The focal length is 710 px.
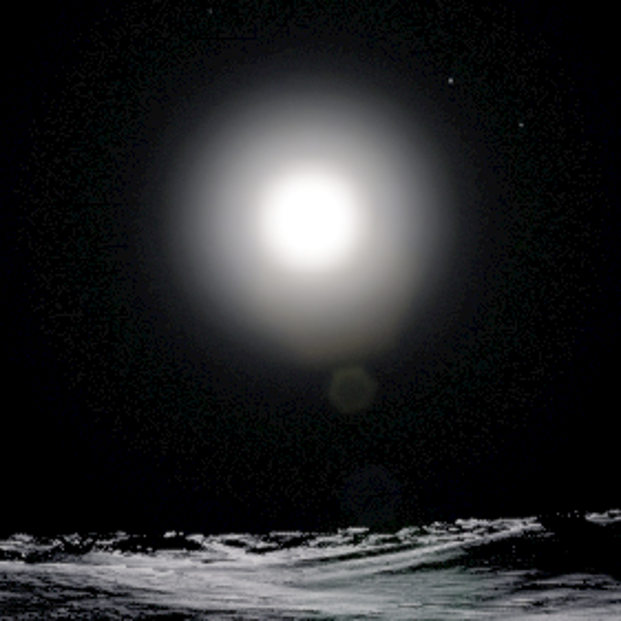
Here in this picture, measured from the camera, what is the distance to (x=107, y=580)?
2773 centimetres

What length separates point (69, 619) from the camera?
20133 millimetres

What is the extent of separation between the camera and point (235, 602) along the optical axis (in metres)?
23.5

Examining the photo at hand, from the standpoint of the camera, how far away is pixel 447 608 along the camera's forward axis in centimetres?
2173

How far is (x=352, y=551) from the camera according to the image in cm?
5165

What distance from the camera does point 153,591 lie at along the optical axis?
84.3 feet

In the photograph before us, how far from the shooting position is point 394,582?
2863 cm
